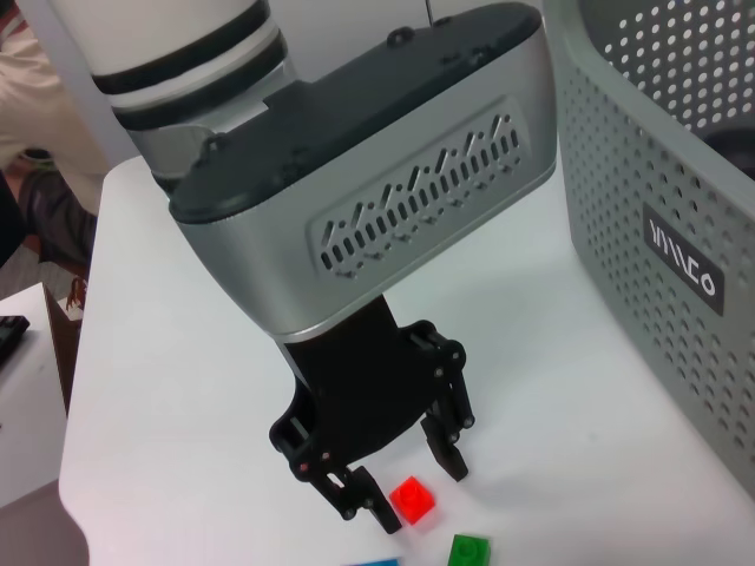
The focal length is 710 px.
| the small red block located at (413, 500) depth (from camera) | 34.1 cm |
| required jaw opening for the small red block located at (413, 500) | 1.6 cm |
